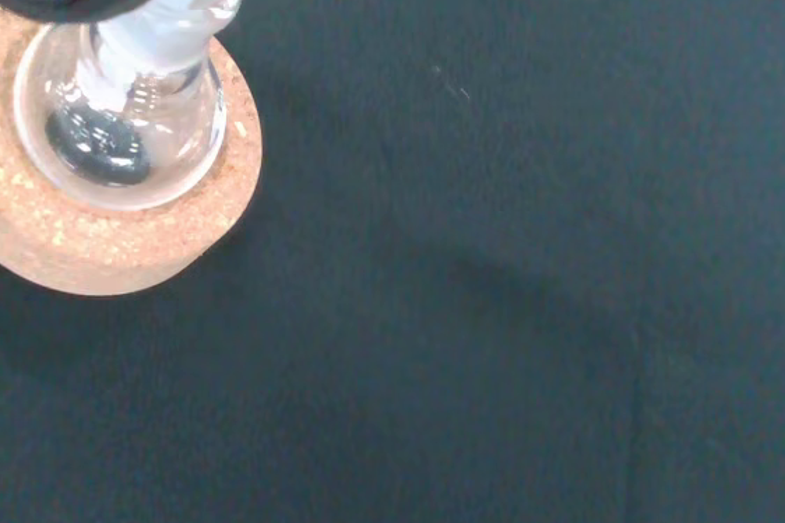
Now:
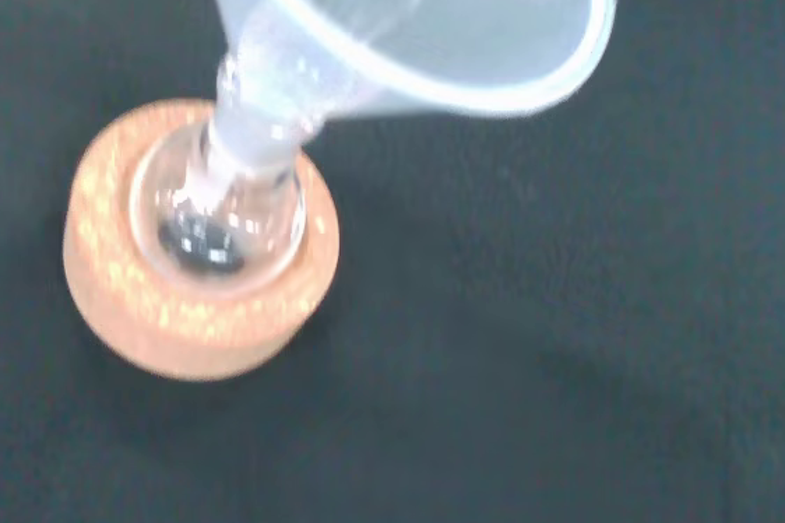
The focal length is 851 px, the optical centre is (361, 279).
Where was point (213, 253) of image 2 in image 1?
[114, 161]
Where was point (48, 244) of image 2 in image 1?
out of view
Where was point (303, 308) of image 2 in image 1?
[221, 224]
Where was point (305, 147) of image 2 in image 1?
[220, 37]
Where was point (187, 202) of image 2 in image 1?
[82, 98]
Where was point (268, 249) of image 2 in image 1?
[181, 157]
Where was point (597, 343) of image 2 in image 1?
[521, 256]
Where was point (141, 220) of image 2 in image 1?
[28, 118]
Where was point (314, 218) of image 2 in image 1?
[235, 123]
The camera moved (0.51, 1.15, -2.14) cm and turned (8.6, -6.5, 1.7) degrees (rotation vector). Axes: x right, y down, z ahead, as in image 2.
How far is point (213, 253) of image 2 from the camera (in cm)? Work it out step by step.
Same point in image 1: (114, 161)
Lens distortion: small
Corrected for the turn = (114, 161) rotated by (-8.6, 6.5, -1.7) degrees = (216, 297)
Parallax in y = 297 − 253 = 44 px
Pixels from centre = 297 − 279 = 18 px
Depth = (focal length × move down − pixels from centre × move ahead) ÷ parallax = (851 × 1.15 − 18 × (-2.14)) ÷ 44 = (978.65 − (-38.52)) ÷ 44 = 1017.17 ÷ 44 = 23.1 cm
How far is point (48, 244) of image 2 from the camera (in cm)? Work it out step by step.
Same point in image 1: out of view, so can't triangulate
Estimated depth ≈ 25.7 cm
